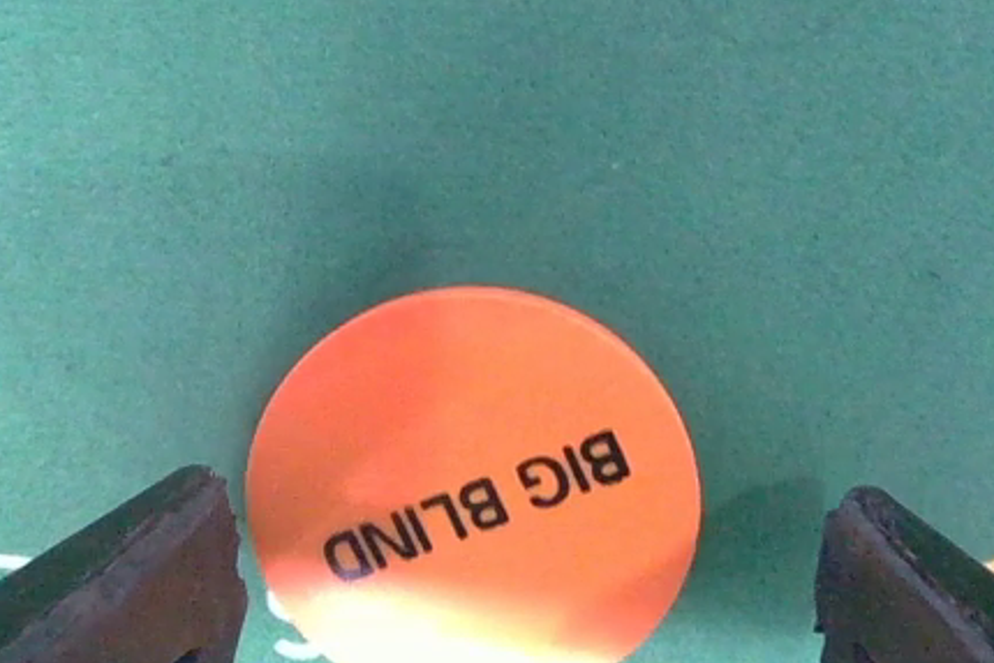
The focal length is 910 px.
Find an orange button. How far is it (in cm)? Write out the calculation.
Pixel: (475, 479)
Edges: (248, 497), (699, 497)
Size in the image = 699 - 248 = 451 px
Physical size: about 4.8 cm
Depth = focal length * physical size / size in the image = 910 * 4.8 / 451 = 9.7 cm
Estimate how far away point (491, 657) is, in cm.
9.9
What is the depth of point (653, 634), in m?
0.10
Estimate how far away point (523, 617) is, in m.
0.10
